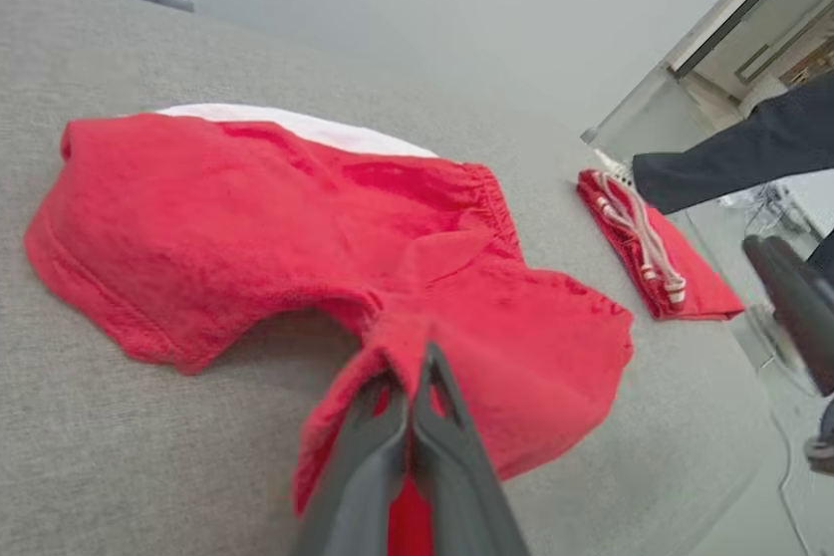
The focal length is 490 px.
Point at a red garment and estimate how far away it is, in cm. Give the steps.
Pixel: (666, 260)
Endpoints: (579, 179), (706, 318)
Size in pixels = √((706 − 579)² + (318 − 179)²) = 188 px
True size ≈ 19.0 cm
Depth = focal length × true size / size in pixels = 490 × 19.0 / 188 = 49.5 cm
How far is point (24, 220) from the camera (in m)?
0.19
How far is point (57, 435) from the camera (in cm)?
16.4
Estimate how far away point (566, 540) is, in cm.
26.9
